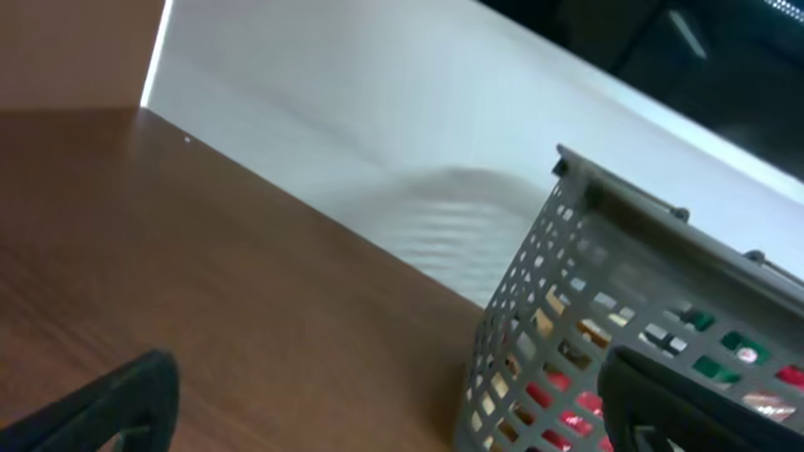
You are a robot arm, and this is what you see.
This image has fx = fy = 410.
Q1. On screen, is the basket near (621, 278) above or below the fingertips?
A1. In the shot, the basket near (621, 278) is above the fingertips.

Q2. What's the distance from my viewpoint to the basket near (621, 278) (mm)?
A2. The camera is 261 millimetres from the basket.

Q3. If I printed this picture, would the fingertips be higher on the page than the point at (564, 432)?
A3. Yes.

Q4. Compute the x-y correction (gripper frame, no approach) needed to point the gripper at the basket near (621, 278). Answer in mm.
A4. The gripper should go 141 millimetres to the right and 72 millimetres down.

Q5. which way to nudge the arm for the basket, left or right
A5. My answer: right.

